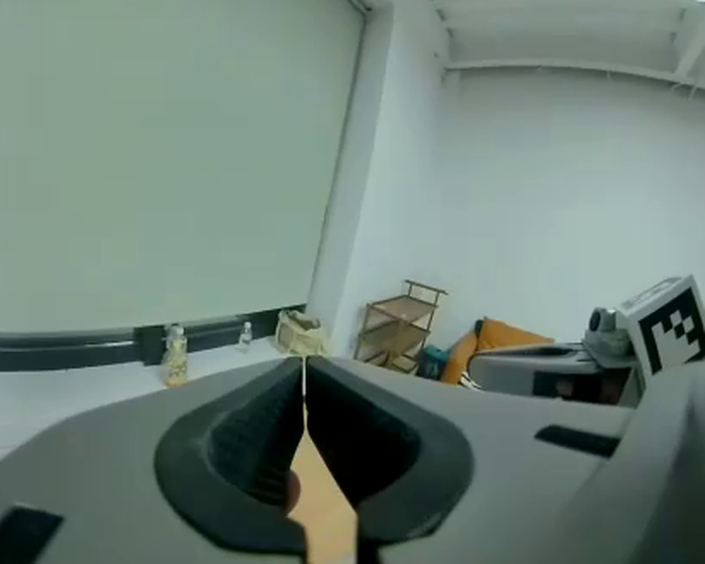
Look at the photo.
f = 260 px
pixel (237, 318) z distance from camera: 1.4 metres.
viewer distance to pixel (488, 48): 1.7 metres.
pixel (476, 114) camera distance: 1.9 metres.
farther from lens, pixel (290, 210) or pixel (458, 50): Pixel (458, 50).
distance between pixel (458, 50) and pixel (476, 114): 0.6 metres.
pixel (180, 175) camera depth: 0.7 metres.
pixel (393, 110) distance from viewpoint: 1.4 metres.
